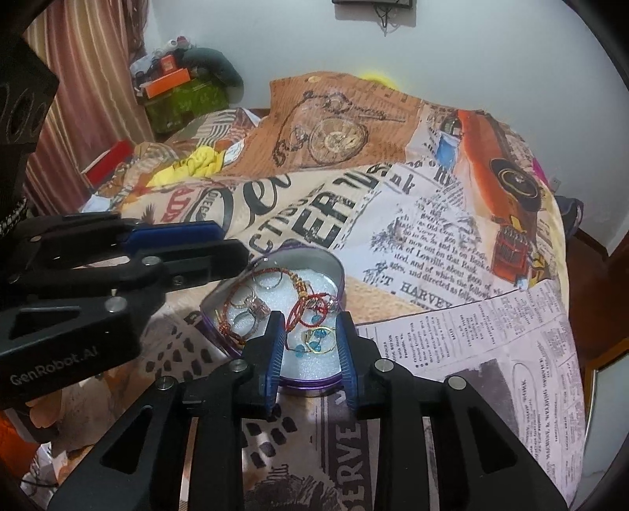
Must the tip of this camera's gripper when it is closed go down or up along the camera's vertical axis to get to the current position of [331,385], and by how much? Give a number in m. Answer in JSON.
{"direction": "down", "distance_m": 0.036}

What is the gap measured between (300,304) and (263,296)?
0.027 metres

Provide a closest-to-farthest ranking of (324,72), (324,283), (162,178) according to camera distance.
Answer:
(324,283), (162,178), (324,72)

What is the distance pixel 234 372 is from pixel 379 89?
0.758 meters

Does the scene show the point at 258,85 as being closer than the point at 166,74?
No

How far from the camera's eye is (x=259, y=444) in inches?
4.29

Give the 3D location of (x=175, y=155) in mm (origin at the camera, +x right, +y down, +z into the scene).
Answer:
(-511, -406, 789)

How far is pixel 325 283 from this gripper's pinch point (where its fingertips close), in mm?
47

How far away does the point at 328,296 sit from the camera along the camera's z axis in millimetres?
163

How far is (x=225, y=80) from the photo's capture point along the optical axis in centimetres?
123.8

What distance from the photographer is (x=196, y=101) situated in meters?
1.198

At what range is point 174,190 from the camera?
0.997 ft

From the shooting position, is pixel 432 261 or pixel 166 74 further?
pixel 166 74

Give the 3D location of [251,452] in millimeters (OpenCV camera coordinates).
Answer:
(-32, 110, 104)

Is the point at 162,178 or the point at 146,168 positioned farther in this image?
the point at 146,168

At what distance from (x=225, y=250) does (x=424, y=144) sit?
450 millimetres

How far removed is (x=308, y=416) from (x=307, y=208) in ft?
0.615

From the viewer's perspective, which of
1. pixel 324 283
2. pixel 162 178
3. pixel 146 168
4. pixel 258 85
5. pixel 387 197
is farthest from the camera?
pixel 258 85

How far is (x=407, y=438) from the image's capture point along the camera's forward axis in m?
0.047

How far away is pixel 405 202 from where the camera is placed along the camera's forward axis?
0.245m

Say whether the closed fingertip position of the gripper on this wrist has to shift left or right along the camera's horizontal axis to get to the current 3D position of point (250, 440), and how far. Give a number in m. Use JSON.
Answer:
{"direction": "left", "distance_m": 0.034}

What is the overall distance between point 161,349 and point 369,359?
15.9 cm

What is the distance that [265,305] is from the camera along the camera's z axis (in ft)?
0.527

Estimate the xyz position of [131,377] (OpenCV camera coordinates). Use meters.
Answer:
(-0.130, 0.088, 0.131)

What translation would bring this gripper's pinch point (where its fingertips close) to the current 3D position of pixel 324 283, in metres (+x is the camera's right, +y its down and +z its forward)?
(0.011, -0.020, 0.040)

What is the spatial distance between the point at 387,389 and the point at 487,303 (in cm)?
16.8

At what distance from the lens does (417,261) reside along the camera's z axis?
0.668 feet
